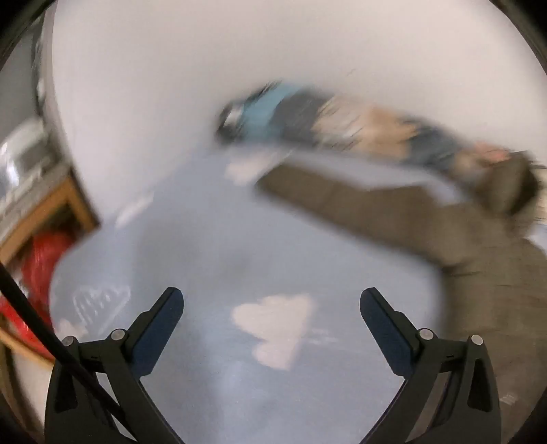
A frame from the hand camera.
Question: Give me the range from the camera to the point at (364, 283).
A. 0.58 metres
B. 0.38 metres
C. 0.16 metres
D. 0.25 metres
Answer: D. 0.25 metres

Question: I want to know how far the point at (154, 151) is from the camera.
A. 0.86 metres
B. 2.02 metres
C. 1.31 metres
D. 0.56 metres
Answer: D. 0.56 metres

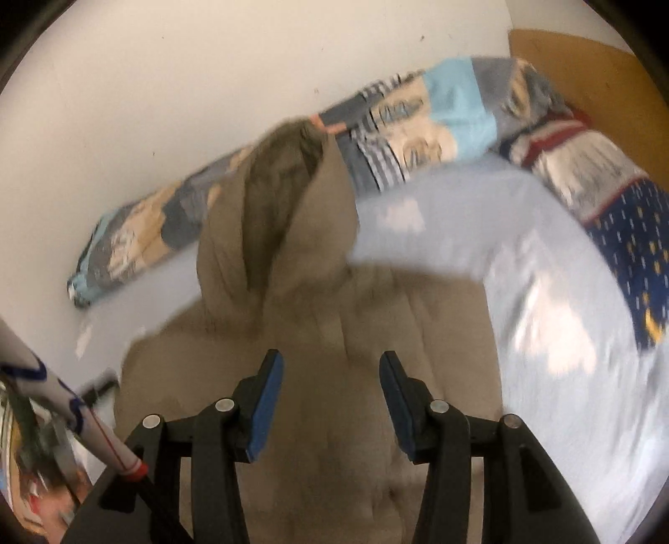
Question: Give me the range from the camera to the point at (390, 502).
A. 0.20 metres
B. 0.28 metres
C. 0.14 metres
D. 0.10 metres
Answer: C. 0.14 metres

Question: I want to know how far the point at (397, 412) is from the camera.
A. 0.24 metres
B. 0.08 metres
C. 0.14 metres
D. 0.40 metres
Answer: B. 0.08 metres

